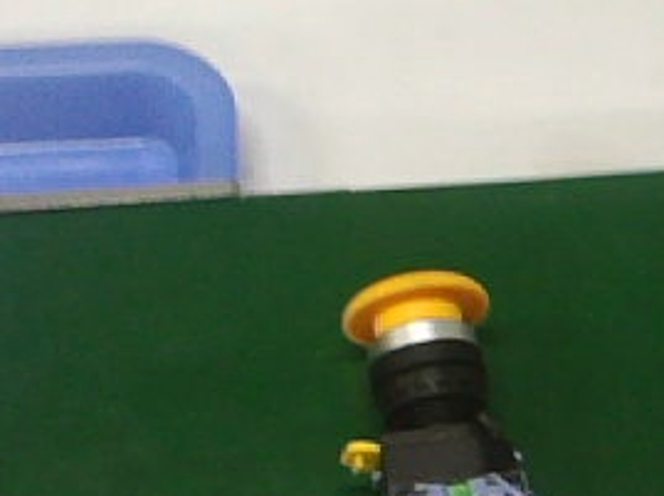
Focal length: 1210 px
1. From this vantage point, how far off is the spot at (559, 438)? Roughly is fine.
0.31 m
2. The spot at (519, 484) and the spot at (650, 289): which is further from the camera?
the spot at (650, 289)
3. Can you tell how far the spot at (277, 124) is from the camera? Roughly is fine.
0.45 m
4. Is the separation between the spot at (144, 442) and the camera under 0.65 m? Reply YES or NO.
YES
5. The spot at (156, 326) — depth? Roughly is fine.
0.33 m
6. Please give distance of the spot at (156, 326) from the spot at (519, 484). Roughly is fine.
0.11 m
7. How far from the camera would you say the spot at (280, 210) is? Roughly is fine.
0.35 m
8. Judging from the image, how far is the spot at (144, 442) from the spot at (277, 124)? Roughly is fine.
0.17 m
